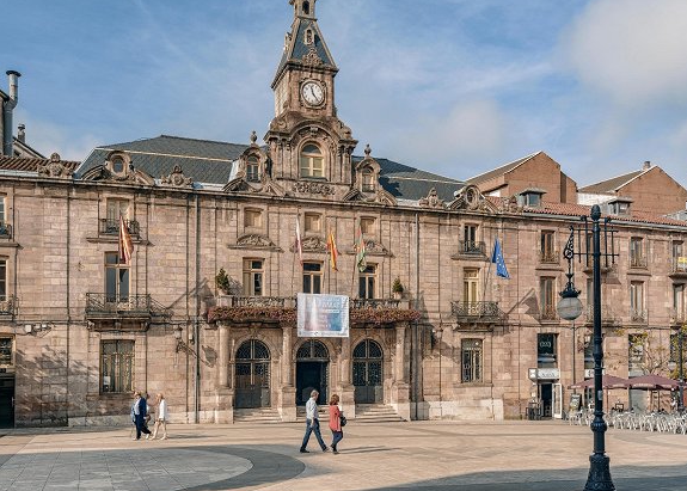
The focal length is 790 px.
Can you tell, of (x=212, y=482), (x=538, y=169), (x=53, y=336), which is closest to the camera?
(x=212, y=482)

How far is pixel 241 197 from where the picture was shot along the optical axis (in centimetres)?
4086

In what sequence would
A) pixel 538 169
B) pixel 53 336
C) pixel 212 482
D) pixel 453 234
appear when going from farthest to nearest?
pixel 538 169
pixel 453 234
pixel 53 336
pixel 212 482

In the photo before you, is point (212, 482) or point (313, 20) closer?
point (212, 482)

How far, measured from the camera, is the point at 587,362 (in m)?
47.6

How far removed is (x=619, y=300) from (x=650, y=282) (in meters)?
2.77

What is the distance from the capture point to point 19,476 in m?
19.6

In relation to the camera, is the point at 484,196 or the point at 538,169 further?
the point at 538,169

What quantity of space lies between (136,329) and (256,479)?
2092 centimetres

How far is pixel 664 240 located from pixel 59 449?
39.2 m

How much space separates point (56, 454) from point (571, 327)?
32.2 meters

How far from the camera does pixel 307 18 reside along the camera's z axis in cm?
4591

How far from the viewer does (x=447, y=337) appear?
44445 millimetres

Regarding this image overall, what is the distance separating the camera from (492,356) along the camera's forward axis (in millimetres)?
45363

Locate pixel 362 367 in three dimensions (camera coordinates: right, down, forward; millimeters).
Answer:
(1023, 6523, 42639)

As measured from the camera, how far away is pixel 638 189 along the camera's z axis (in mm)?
59879

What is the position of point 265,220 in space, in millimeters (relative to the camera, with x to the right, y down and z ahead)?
(-4057, -1314, 41366)

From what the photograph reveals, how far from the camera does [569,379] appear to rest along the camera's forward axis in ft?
154

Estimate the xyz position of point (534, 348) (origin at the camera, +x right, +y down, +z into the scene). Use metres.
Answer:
(11.14, 5.98, 46.40)

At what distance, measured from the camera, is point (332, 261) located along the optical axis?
40527 millimetres

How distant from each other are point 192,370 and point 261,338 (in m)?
3.73

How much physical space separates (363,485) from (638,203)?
4784 cm
